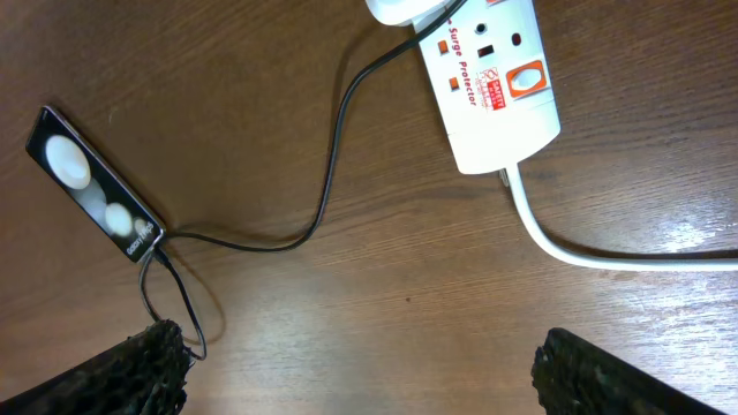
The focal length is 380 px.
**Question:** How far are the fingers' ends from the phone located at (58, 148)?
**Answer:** About 16.8in from the phone located at (58, 148).

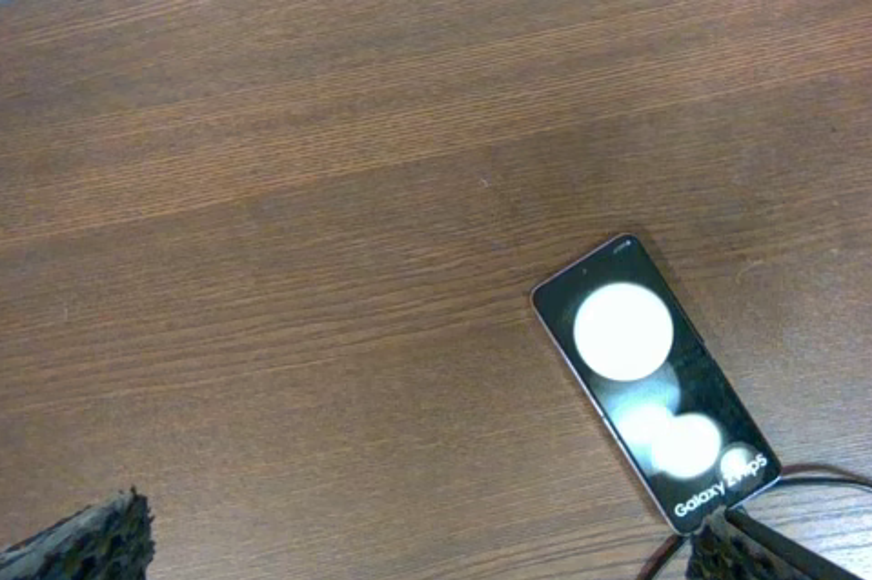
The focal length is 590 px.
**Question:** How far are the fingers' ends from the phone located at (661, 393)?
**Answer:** About 10.7in from the phone located at (661, 393).

